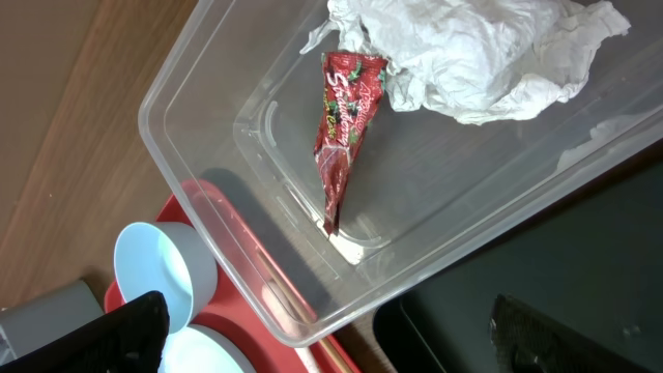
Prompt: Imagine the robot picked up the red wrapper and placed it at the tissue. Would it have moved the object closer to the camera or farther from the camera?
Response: closer

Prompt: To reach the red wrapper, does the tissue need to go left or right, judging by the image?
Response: left

